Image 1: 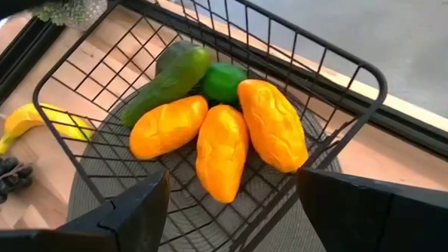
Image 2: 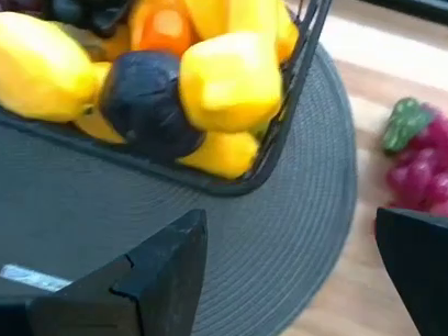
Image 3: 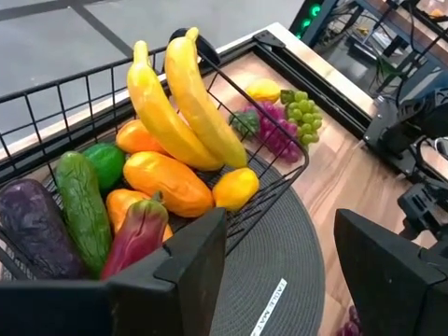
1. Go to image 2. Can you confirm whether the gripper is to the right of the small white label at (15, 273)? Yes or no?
yes
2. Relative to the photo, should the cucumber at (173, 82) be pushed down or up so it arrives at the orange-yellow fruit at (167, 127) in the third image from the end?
down
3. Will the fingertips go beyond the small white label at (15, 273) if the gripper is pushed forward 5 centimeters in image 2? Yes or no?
no
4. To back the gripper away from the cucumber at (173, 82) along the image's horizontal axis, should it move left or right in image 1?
right
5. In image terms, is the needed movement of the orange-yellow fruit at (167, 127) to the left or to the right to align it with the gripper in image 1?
right
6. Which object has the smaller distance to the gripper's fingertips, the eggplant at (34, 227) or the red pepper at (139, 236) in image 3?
the red pepper
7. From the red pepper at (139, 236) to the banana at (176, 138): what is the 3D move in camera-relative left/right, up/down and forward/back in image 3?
1.7 centimeters right, 9.5 centimeters up, 6.2 centimeters forward
